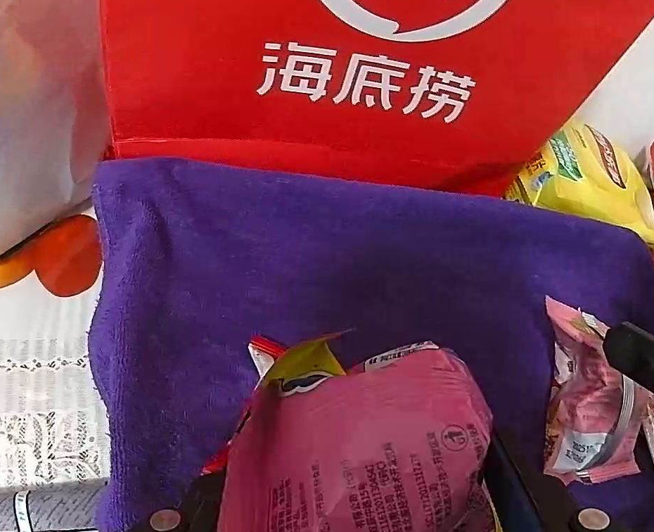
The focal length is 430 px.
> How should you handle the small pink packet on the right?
Grip gently, without crushing it.
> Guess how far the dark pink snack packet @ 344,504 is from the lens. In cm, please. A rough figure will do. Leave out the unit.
7
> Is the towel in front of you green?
No, the towel is purple.
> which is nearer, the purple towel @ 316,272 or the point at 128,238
point at 128,238
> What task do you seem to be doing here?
I seem to be picking up or moving packaged snacks over a purple towel.
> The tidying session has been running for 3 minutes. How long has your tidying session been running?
It has been running for 3 minutes.
